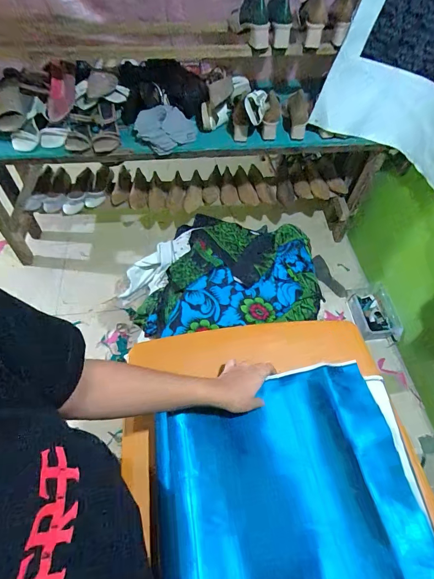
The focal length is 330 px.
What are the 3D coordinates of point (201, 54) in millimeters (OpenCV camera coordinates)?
(-48, -750, 1047)

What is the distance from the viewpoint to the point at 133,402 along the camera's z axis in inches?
16.80

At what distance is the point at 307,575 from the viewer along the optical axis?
1.496 ft

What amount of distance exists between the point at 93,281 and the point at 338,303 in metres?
1.101

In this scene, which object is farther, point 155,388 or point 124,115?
point 124,115

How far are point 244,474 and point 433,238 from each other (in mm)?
1233

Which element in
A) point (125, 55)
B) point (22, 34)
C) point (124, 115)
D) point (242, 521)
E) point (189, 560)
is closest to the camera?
point (189, 560)

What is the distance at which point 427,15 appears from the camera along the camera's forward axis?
0.880 m

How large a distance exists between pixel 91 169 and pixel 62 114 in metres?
0.406

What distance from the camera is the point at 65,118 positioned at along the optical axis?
106.3 cm

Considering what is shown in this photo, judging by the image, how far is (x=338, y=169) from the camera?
5.177 ft

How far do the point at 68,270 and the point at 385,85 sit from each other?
1.404 m

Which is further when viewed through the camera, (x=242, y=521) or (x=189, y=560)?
(x=242, y=521)

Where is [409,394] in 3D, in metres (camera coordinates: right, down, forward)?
(0.760, 0.413, 1.313)

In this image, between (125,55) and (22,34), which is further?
(125,55)

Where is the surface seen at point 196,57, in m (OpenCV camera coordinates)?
(-0.064, -0.749, 1.061)

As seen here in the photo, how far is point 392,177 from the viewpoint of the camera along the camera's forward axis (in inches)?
51.55

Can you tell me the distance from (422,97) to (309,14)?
42.1 cm

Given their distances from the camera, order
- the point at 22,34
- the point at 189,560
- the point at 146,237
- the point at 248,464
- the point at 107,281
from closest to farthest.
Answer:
the point at 189,560 < the point at 248,464 < the point at 22,34 < the point at 107,281 < the point at 146,237

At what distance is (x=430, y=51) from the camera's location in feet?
3.088

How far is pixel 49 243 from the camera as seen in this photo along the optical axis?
1594 mm

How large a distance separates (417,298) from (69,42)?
1.579 metres

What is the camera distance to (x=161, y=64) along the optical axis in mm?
1074
